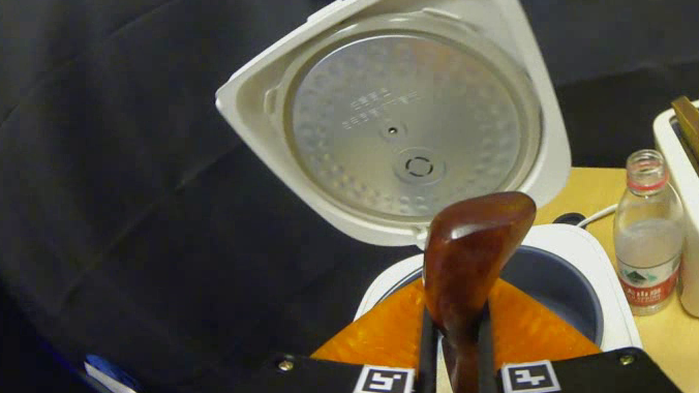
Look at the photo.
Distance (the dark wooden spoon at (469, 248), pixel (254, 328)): 44 in
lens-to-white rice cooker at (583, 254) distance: 7 in
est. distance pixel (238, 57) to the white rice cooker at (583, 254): 34 in
